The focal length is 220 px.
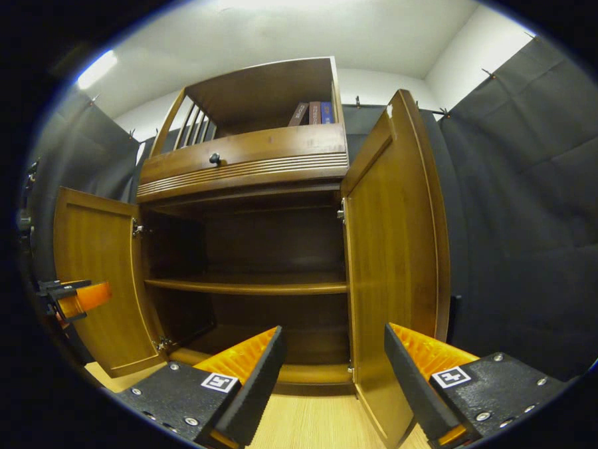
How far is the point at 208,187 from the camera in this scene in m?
0.452

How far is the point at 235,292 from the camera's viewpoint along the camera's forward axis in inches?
16.37

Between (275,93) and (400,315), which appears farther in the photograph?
(275,93)

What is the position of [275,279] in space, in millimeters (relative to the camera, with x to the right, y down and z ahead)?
(-64, 160, 532)

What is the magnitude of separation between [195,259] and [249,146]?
544 millimetres

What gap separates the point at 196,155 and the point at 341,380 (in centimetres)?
73.4

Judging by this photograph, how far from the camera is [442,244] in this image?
0.108m

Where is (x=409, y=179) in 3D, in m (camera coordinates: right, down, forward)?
(0.080, -0.039, 0.138)

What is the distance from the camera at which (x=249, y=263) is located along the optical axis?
30.79 inches

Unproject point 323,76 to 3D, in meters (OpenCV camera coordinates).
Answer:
(0.064, -0.641, 0.626)

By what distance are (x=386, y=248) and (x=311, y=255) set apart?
1.838ft

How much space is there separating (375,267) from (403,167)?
0.143 m

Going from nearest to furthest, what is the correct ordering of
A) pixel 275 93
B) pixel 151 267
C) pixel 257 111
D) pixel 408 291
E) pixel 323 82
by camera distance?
pixel 408 291, pixel 151 267, pixel 323 82, pixel 275 93, pixel 257 111

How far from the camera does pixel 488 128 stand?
621 millimetres

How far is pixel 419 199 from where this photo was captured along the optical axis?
0.127 metres

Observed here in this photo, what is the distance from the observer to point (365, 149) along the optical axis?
0.235 m

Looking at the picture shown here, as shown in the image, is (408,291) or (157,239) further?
(157,239)

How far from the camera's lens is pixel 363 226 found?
0.287m

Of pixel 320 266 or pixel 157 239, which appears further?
pixel 320 266

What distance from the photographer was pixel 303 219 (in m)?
0.772

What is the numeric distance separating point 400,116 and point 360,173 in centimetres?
13.2

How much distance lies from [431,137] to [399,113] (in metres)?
1.146

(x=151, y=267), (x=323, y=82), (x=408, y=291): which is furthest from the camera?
(x=323, y=82)
